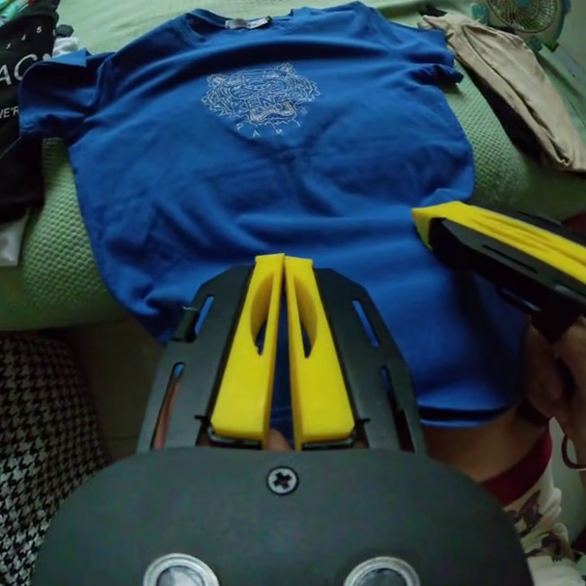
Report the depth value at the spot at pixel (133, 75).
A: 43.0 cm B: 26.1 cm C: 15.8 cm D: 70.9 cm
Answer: B: 26.1 cm
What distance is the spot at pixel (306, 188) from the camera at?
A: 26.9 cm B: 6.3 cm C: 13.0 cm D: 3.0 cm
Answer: A: 26.9 cm
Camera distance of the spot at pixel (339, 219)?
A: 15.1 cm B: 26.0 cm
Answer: B: 26.0 cm
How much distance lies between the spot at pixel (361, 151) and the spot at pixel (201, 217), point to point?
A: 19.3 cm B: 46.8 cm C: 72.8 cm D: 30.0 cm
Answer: A: 19.3 cm
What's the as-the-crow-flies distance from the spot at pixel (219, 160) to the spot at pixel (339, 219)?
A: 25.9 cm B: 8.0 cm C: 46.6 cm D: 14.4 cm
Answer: D: 14.4 cm
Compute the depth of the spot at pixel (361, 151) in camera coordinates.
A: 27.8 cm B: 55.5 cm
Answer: A: 27.8 cm
